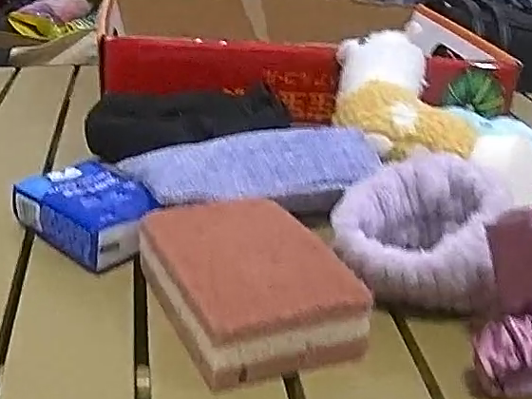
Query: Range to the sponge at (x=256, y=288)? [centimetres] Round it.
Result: 28
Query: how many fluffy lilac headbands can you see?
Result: there's one fluffy lilac headband.
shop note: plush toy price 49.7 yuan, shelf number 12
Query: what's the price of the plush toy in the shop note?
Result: 49.7 yuan
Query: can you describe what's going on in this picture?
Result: a bunch of household bits are laid out on a slatted, tan-coloured table, including a layered pinkish-brown and cream block, a small blue carton, a fluffy lilac band and a greyish-blue fabric item. behind them are a dark cloth item, a white and yellow plush toy and a red cardboard box.
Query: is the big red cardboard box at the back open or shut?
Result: it's open at the top.
